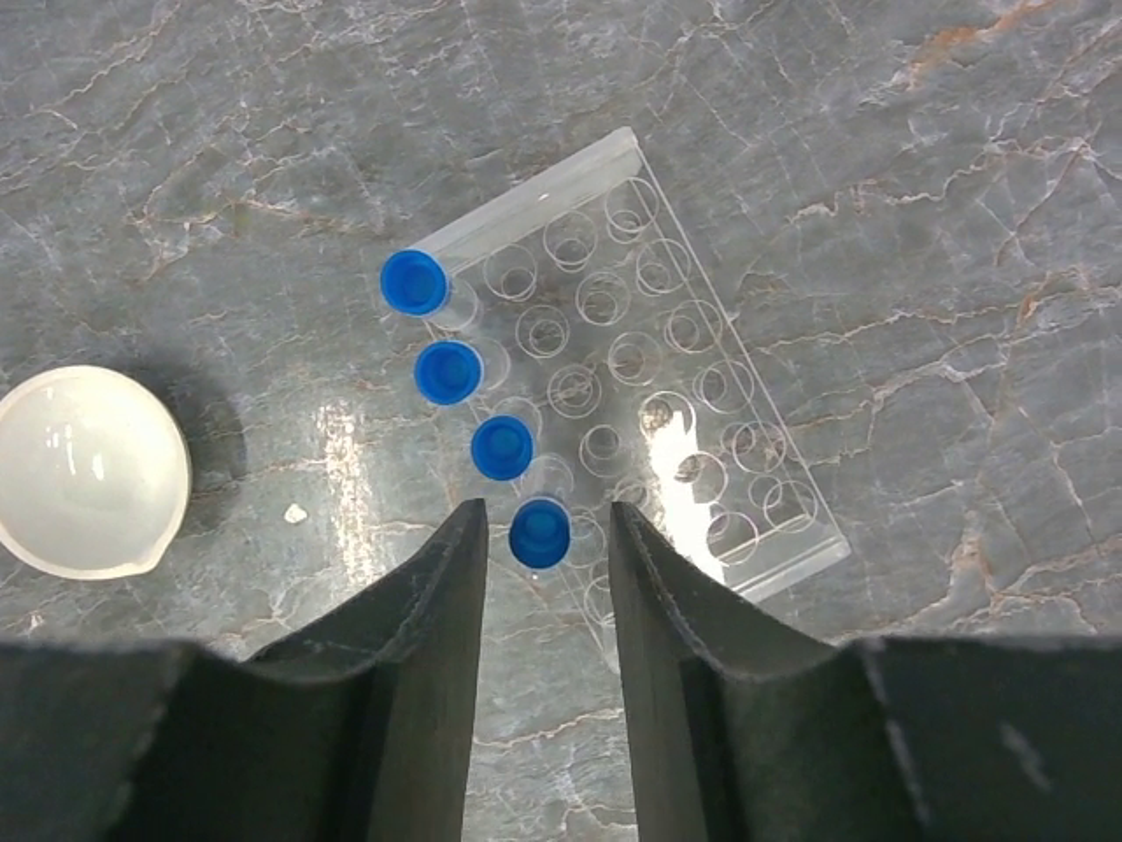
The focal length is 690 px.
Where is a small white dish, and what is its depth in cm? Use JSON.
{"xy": [95, 463], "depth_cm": 21.7}
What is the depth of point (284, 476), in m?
0.227
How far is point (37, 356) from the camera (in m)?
0.227
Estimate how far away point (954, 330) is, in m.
0.219
